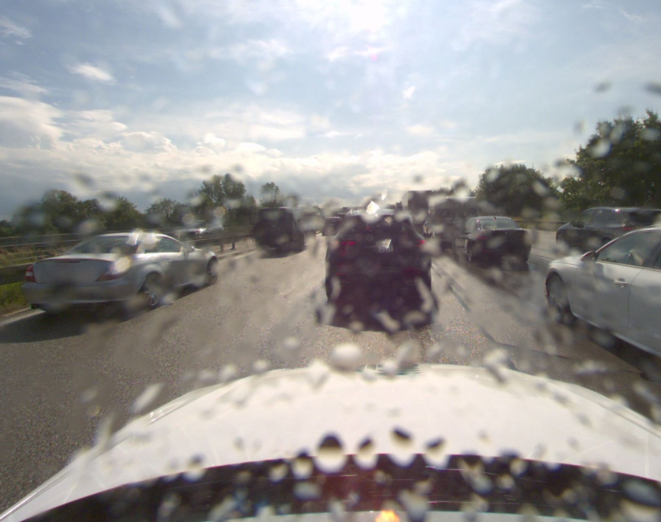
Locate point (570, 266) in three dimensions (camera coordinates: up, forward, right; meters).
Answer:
(-0.09, 4.93, 3.15)

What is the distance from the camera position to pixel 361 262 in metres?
6.44

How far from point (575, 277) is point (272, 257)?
12.0 m

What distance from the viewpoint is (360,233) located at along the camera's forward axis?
263 inches

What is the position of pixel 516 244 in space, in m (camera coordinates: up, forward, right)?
(0.44, 10.92, 5.38)

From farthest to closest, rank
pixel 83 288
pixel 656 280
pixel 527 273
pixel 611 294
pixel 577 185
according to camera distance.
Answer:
pixel 577 185
pixel 527 273
pixel 83 288
pixel 611 294
pixel 656 280

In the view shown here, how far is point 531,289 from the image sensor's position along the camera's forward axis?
7.39m

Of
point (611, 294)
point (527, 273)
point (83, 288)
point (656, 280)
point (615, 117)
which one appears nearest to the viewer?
point (656, 280)

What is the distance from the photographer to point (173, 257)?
26.1 ft

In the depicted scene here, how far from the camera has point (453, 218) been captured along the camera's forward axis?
18.9 metres

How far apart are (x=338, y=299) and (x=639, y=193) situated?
102 feet

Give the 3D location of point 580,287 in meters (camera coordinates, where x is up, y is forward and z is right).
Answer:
(-0.34, 4.64, 3.10)

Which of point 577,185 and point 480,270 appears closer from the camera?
point 480,270

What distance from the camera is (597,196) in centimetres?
3145

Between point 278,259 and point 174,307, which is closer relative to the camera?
point 174,307

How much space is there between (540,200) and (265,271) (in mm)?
44752

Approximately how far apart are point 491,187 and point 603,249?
2241 inches

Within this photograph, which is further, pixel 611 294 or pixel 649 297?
pixel 611 294

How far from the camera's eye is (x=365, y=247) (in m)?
6.62

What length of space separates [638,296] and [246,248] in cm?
1726

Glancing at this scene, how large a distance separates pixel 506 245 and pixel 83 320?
9763 millimetres

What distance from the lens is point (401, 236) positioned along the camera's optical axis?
21.2 ft

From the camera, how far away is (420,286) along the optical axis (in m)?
6.46
